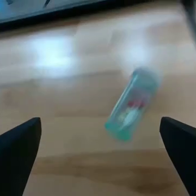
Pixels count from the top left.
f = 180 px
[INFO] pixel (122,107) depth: 16.2 cm.
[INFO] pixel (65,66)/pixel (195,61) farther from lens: Pixel (65,66).
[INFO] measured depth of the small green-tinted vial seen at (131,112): 15.7 cm.
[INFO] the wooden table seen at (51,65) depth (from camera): 23.0 cm.
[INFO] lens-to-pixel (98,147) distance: 15.2 cm.
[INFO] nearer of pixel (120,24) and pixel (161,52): Pixel (161,52).
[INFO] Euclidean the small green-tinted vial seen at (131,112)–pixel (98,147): 4.3 cm.
